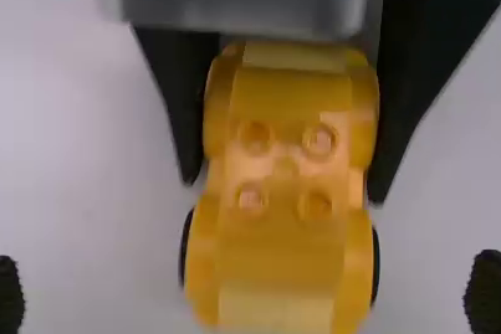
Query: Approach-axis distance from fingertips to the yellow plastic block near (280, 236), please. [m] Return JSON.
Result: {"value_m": 0.033}
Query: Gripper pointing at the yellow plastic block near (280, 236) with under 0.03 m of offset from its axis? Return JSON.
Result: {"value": true}
